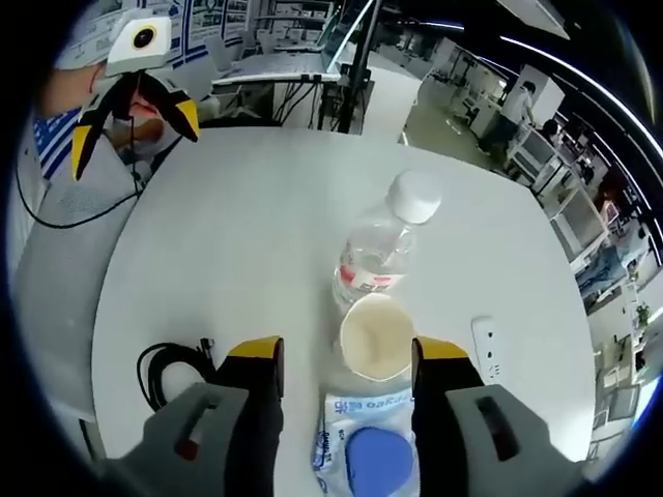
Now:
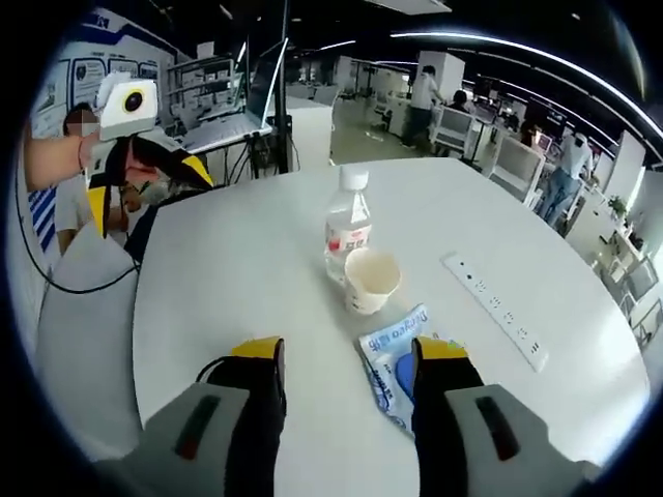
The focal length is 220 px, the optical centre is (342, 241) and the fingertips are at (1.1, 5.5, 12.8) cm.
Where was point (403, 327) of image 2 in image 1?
[383, 402]
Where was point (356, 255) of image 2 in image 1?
[370, 301]
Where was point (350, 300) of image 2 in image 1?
[340, 344]
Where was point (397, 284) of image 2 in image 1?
[402, 368]
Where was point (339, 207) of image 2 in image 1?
[377, 221]
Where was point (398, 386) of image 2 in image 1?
[342, 454]
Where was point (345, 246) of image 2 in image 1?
[360, 285]
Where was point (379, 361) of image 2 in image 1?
[336, 425]
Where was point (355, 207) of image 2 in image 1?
[398, 247]
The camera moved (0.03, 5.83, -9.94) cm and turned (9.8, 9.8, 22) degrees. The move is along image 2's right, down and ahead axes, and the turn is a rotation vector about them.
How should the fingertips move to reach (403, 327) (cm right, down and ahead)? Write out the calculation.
Match in image 1: (383, 402)
Lens distortion: too large to triangulate
Depth ≈ 25.6 cm
Right of the camera ≈ 7.7 cm
Down from the camera ≈ 11.0 cm
Offset = (right, down, depth) − fingertips = (7.7, 11.0, 25.6) − (1.1, 5.5, 12.8) = (6.6, 5.5, 12.8) cm
Would the fingertips close on that exact spot? no
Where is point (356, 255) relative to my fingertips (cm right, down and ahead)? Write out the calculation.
Match in image 1: (370, 301)
Lens distortion: small
With the camera's turn undone = (370, 301) rotated by (-9.8, -9.8, -22) degrees = (362, 333)
Shift in y = 333 − 255 = 78 px
Pixels from centre = 333 − 241 = 92 px
Depth = (focal length × move down − pixels from centre × move ahead) / shift = (220 × 5.83 − 92 × (-9.94)) / 78 = (1282.6 − (-914.48)) / 78 = 2197.08 / 78 = 28.2 cm
Right of the camera = (x − centre x) × depth / focal length = (356 − 342) × 28.2 / 220 = 1.8 cm
Down from the camera = (y − centre y) × depth / focal length = (255 − 241) × 28.2 / 220 = 1.8 cm
Offset = (right, down, depth) − fingertips = (1.8, 1.8, 28.2) − (1.1, 5.5, 12.8) = (0.7, -3.7, 15.4) cm
Would the fingertips close on that exact spot? no
